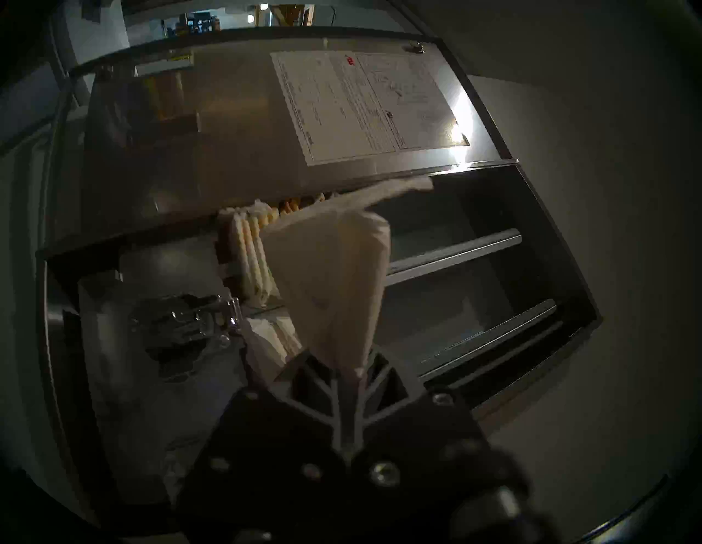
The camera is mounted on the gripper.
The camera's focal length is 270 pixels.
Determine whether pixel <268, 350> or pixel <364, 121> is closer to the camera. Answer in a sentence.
For pixel <268, 350> versus pixel <364, 121>, closer to the camera is pixel <268, 350>.
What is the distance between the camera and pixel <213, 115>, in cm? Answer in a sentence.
From where the picture was taken, pixel <213, 115> is about 30.6 cm away.
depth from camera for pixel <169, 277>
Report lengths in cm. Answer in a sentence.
The distance between the lens and pixel <169, 277> is 24.4 cm.
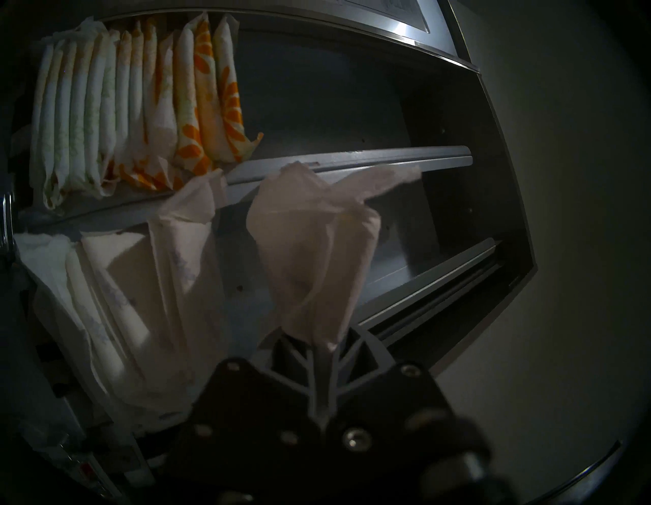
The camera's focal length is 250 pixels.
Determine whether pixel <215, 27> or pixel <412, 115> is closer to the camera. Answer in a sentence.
For pixel <215, 27> versus pixel <412, 115>, closer to the camera is pixel <215, 27>.
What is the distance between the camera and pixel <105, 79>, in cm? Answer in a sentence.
From where the picture was taken, pixel <105, 79> is about 9.5 cm away.
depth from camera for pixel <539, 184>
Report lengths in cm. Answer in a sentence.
The distance between the lens and pixel <539, 184> is 52.7 cm.
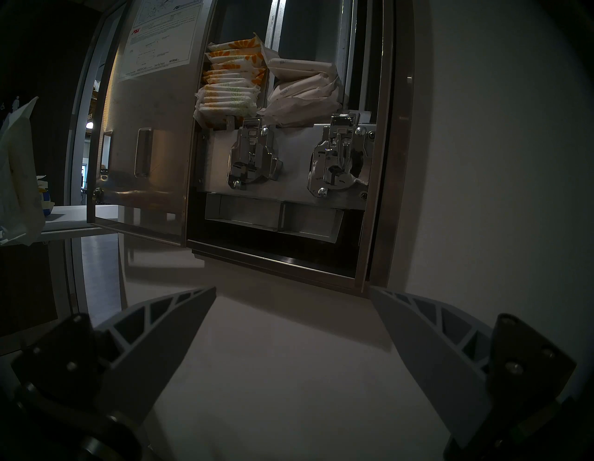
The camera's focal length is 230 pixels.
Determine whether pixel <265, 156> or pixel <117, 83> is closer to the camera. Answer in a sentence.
For pixel <265, 156> versus pixel <117, 83>, closer to the camera is pixel <265, 156>.
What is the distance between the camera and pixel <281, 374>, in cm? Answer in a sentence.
From where the picture was taken, pixel <281, 374> is about 37.0 cm away.
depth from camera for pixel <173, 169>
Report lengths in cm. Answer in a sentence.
The distance between the lens and pixel <173, 169> is 37.4 cm.
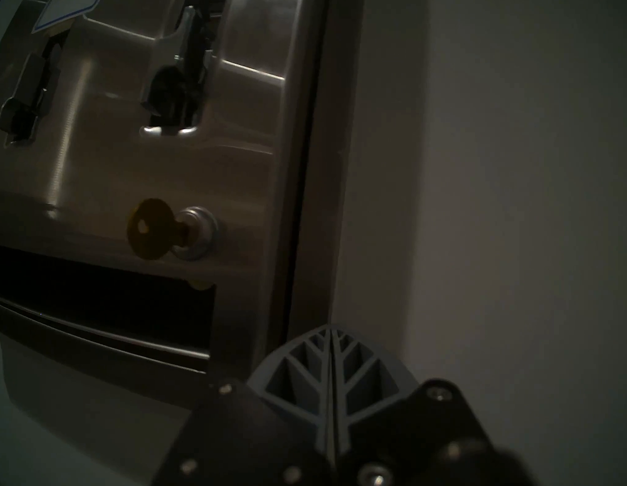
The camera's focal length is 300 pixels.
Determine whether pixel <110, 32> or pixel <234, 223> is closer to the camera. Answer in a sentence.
For pixel <110, 32> versus pixel <234, 223>, closer to the camera is pixel <234, 223>.
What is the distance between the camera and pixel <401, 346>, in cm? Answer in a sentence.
From where the picture was taken, pixel <401, 346> is about 16.8 cm away.
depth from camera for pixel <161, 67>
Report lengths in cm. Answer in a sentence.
The distance between the lens and pixel <161, 67> is 12.5 cm.
